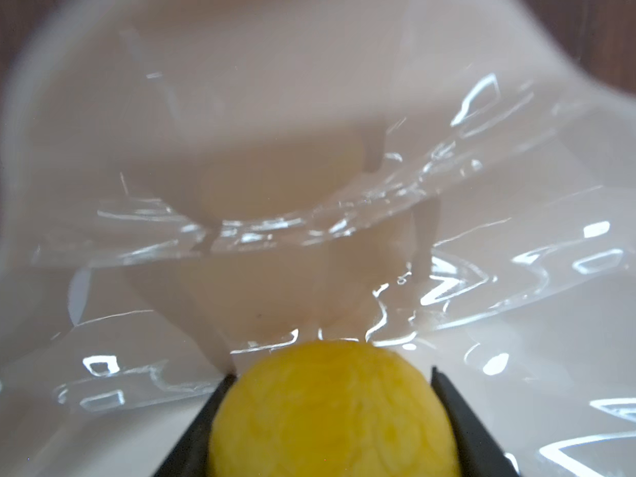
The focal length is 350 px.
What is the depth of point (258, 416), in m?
0.073
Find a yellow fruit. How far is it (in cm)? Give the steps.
Pixel: (356, 416)
Edges: (217, 414), (445, 414)
Span in the image = 445 - 217 = 228 px
Real span ~ 5.0 cm
Depth = focal length * real span / span in the image = 350 * 5.0 / 228 = 7.7 cm
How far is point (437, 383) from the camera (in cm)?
8.9
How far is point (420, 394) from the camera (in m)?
0.079
